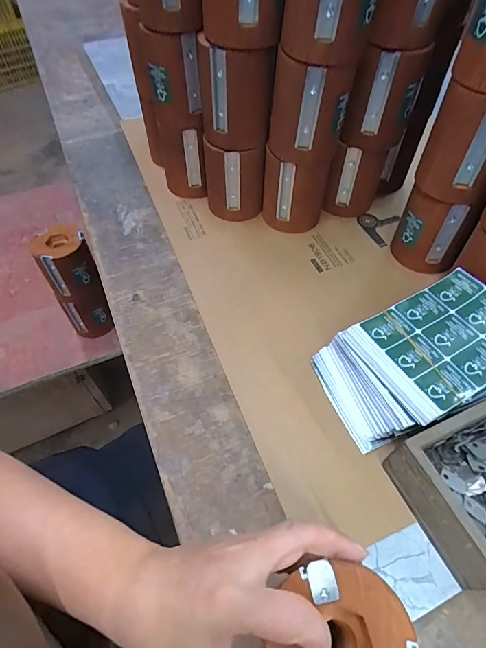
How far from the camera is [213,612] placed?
0.633 ft

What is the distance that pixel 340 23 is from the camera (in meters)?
0.336

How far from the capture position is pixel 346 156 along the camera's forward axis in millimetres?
478

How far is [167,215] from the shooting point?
1.831ft

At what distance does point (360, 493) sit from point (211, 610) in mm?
181

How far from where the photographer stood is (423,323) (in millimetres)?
364

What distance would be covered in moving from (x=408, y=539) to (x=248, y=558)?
16.6 centimetres

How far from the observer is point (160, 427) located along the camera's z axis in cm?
37.6

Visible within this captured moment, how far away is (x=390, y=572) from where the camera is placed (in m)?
0.294

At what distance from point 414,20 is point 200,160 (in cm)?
27.5

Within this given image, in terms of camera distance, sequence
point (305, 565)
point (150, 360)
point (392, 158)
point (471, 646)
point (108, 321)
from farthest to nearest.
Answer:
point (108, 321) → point (392, 158) → point (150, 360) → point (471, 646) → point (305, 565)

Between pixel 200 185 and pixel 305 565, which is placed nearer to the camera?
pixel 305 565

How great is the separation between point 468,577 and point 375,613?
10.5 centimetres

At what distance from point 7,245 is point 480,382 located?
3.184ft

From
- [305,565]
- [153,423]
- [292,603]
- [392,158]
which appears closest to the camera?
[292,603]

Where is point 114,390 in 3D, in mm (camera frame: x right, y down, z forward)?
(-360, 188, 1090)

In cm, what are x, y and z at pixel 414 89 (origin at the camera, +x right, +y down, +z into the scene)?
(18.4, -25.1, 41.5)

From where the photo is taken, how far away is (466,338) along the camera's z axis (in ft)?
1.160

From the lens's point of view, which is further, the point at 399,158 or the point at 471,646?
the point at 399,158

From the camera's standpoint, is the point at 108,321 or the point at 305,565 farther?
the point at 108,321

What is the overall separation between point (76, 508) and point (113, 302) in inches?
10.45

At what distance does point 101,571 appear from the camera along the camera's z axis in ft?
0.704

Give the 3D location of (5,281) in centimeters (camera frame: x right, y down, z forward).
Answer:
(-49.8, -9.0, 81.4)
